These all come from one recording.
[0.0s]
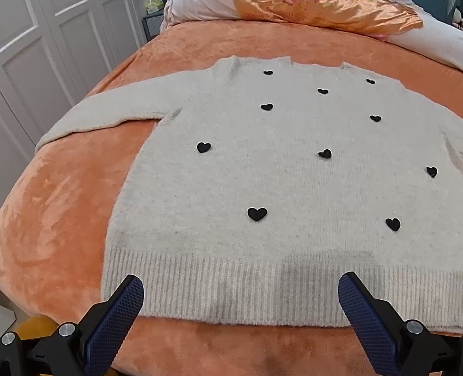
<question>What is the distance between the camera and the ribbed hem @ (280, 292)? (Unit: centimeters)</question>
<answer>19.4</answer>
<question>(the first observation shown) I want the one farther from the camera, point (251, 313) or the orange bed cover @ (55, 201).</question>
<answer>orange bed cover @ (55, 201)</answer>
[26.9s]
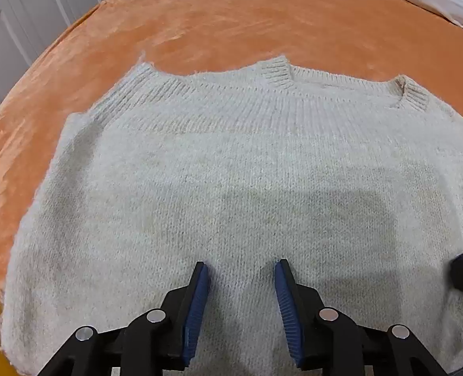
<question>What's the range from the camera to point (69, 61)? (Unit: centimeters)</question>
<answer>30.2</answer>
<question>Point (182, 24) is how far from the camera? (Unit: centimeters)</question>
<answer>31.4</answer>
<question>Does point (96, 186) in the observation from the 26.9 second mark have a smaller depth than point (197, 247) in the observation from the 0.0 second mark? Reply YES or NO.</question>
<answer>YES.</answer>
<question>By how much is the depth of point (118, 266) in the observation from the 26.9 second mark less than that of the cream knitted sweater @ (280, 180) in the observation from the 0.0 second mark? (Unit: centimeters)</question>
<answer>14.8</answer>
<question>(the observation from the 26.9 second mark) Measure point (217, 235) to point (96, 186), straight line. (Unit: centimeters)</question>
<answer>9.3</answer>
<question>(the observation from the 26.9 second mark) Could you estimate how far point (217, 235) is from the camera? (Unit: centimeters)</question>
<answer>13.1</answer>
